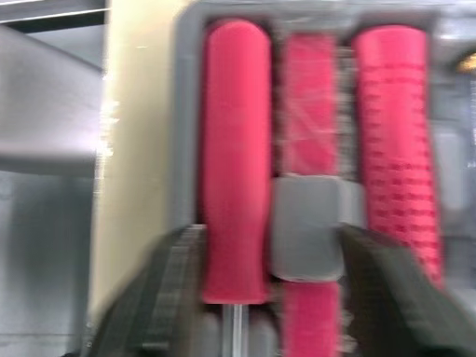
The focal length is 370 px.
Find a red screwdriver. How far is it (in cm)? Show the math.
Pixel: (234, 159)
Edge pixels: (207, 228), (265, 228)
Size in the image = 265 - 207 = 58 px
Actual size ≈ 1.7 cm
Distance = focal length · actual size / size in the image = 370 · 1.7 / 58 = 10.8 cm
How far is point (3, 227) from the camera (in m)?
0.831
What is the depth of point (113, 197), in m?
0.128
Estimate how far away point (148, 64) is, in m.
0.132
